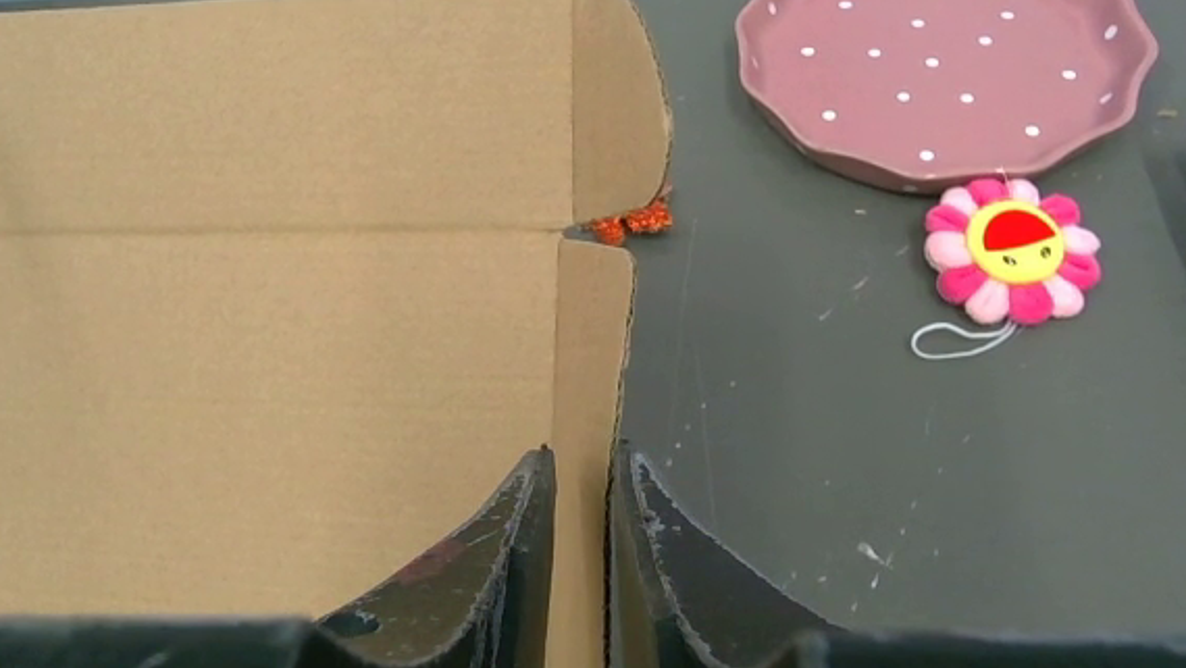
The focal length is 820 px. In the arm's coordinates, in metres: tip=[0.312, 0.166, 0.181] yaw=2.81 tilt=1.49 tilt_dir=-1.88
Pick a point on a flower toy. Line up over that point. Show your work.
Flower toy: at (1010, 252)
Where the gripper would land: (598, 502)
Offset right in the picture ≈ 0.151 m
Offset up in the picture ≈ 0.159 m
Picture right, in the arm's axes = (cos(yaw), sin(yaw)) = (cos(2.81), sin(2.81)) = (-0.946, 0.326)
Picture up, in the arm's axes = (-sin(yaw), cos(yaw)) = (-0.326, -0.946)
Move = offset right · picture right + offset up · picture up = 0.151 · (-0.946, 0.326) + 0.159 · (-0.326, -0.946) = (-0.195, -0.101) m
Target = tip + move = (0.312, 0.166) + (-0.195, -0.101) = (0.117, 0.065) m
Distance to move = √((-0.195)² + (-0.101)²) = 0.220 m
Lined up already (within 0.02 m)? 0.220 ≥ 0.02, so no
